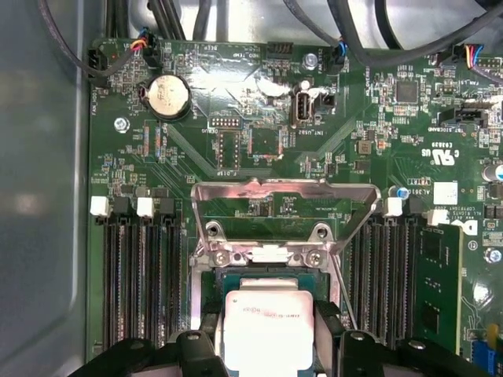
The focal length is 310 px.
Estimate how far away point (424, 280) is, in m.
0.151
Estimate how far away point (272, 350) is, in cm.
14.8
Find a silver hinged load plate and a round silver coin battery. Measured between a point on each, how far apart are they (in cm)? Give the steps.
Silver hinged load plate: at (280, 192), depth ≈ 16.2 cm
Round silver coin battery: at (167, 93), depth ≈ 15.1 cm
Difference across the image ≈ 7.3 cm
Depth difference = 16.2 - 15.1 = 1.1 cm
Distance = sqrt(difference across the image^2 + depth difference^2) = sqrt(7.3^2 + 1.1^2) = 7.4 cm
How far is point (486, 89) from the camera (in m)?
0.165
